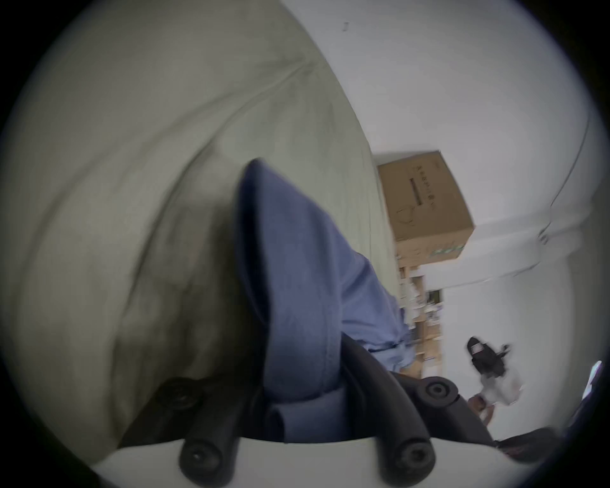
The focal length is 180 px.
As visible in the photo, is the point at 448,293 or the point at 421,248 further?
the point at 448,293

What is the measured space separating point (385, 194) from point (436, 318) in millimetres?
2376

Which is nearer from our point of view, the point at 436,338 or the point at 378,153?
the point at 378,153

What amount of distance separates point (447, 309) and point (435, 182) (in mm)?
2618

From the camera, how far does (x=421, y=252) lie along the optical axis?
3.265ft

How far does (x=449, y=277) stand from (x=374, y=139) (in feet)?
9.16

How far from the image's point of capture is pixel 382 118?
79.7cm

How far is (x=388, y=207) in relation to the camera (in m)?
1.00

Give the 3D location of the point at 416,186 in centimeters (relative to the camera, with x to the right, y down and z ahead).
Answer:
(68.5, -35.8, 94.0)

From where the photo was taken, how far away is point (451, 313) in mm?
2256

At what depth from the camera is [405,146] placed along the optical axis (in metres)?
0.95

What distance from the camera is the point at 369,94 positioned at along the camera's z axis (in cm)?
67.1

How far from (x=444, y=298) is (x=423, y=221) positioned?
256.6 centimetres

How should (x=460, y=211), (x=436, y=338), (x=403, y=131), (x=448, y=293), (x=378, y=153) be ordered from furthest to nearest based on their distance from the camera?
(x=448, y=293), (x=436, y=338), (x=378, y=153), (x=403, y=131), (x=460, y=211)

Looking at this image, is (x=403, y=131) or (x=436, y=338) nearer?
(x=403, y=131)

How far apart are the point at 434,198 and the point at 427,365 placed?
2743 millimetres

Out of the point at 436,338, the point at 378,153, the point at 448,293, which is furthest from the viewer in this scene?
the point at 448,293

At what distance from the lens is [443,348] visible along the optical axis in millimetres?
2021

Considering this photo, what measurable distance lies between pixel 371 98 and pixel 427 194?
62.9cm

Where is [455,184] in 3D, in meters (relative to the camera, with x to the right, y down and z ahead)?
(0.901, -0.364, 0.803)

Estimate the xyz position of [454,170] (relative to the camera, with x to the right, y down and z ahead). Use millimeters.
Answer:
(1178, -584, 1024)

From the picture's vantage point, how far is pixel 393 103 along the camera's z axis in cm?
69.2

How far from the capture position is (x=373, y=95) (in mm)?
676
